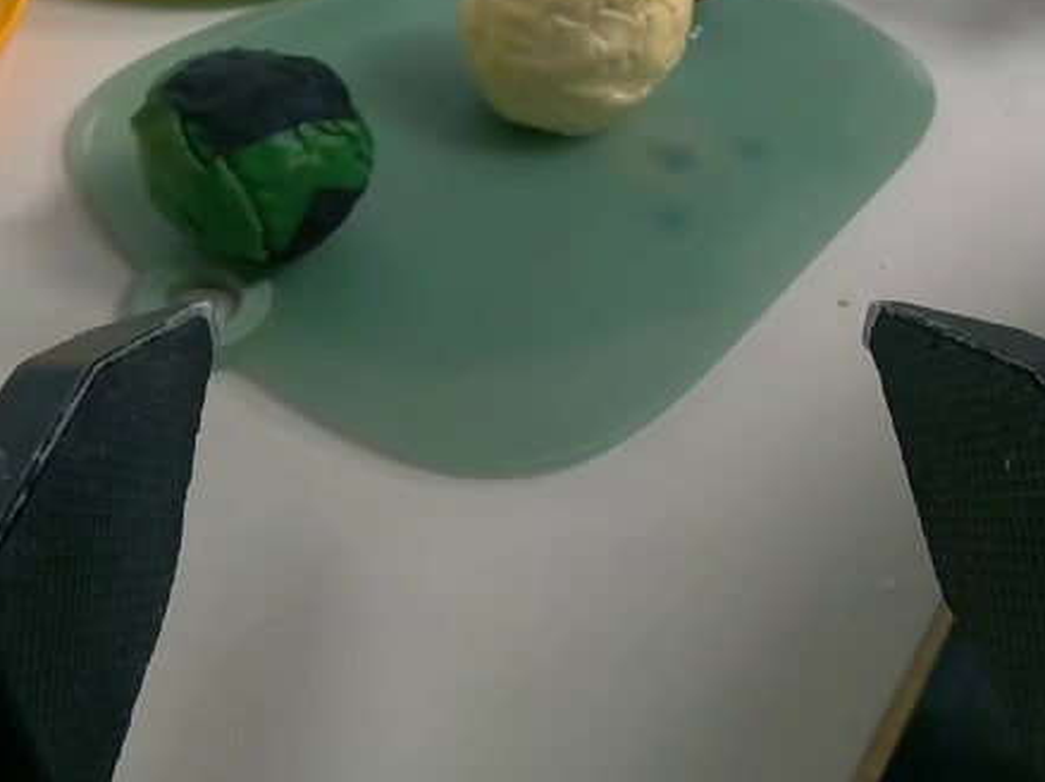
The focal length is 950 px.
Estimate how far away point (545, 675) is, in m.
0.184
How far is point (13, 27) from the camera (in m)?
0.295
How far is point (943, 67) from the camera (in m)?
0.390
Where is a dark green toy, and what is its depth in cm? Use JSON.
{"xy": [256, 153], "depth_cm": 21.6}
